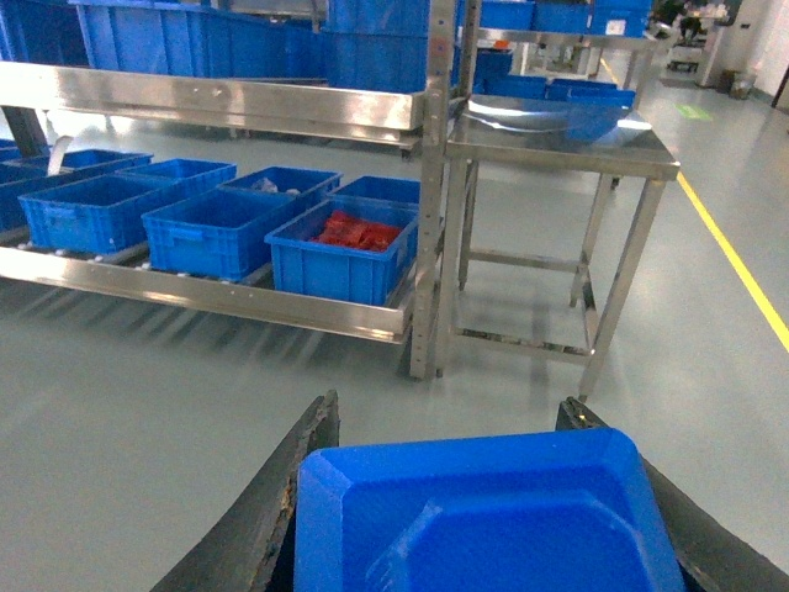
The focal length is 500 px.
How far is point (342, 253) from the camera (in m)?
1.30
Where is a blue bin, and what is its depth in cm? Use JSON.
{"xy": [535, 512], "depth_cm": 5.9}
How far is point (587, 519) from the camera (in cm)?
6.1
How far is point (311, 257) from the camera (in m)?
1.34
